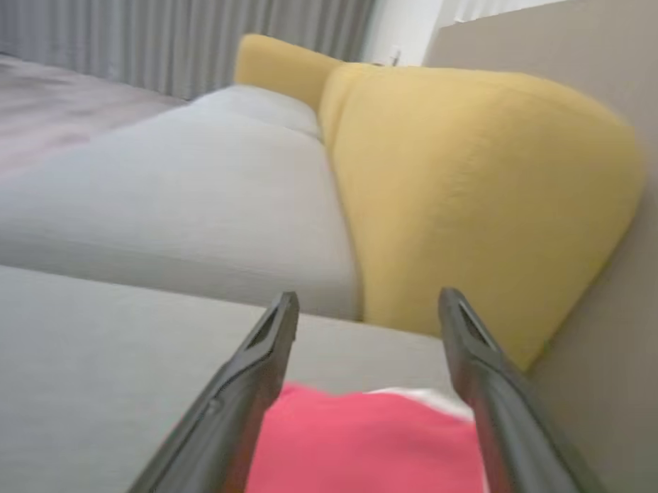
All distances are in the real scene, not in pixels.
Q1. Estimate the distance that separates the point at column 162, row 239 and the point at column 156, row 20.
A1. approximately 3.443 m

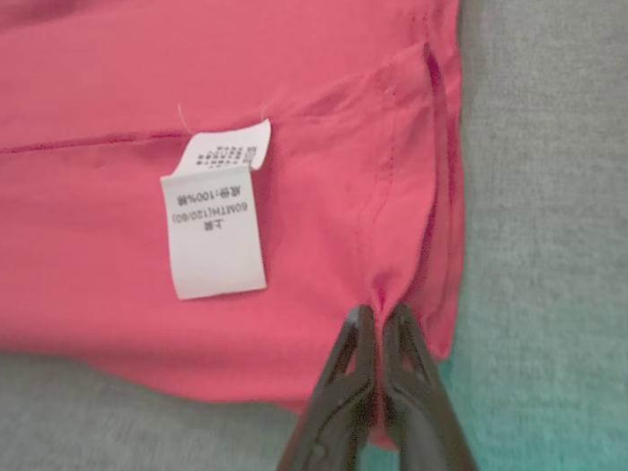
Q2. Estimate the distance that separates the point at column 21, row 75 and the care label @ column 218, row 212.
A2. approximately 0.162 m

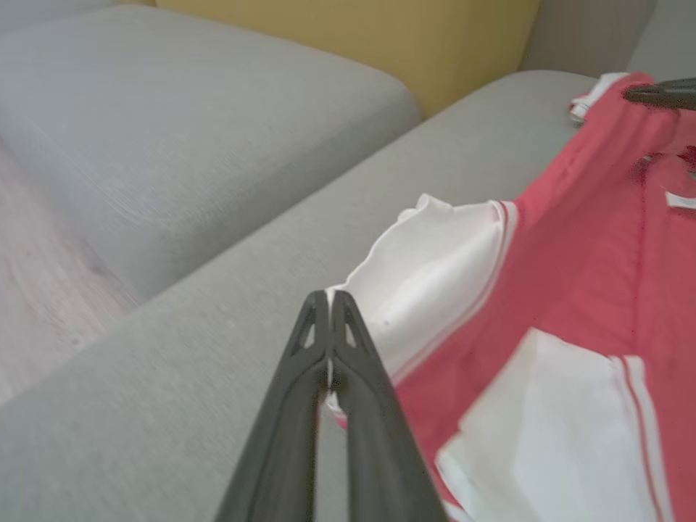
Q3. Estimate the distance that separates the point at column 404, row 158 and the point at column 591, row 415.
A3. approximately 0.314 m

